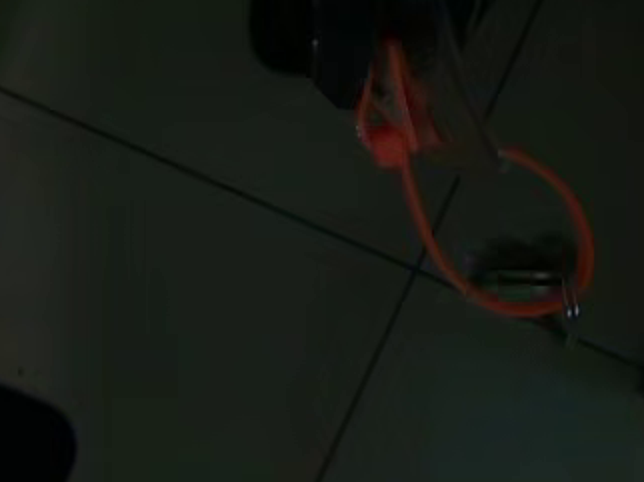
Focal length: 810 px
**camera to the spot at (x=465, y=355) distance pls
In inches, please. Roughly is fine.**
28

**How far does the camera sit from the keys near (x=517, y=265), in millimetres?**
690

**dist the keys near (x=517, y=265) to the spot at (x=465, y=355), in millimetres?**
89

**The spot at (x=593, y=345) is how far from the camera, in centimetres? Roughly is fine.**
70

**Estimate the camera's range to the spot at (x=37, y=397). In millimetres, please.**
684

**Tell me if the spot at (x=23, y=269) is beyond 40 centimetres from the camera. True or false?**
True

